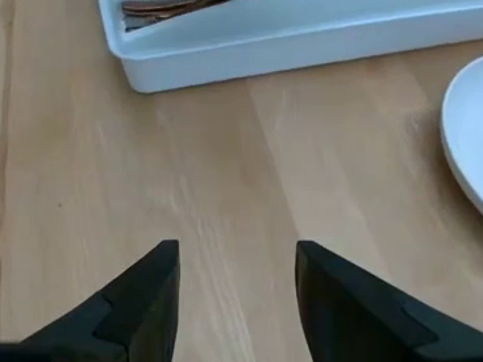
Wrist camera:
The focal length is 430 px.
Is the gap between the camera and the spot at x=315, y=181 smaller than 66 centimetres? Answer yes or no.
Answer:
yes
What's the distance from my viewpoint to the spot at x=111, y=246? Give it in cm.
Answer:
26.0
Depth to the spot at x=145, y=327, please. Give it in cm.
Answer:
6.4
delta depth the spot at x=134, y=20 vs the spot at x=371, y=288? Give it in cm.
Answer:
27.7
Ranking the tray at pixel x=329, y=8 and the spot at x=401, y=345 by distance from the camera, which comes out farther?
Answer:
tray at pixel x=329, y=8
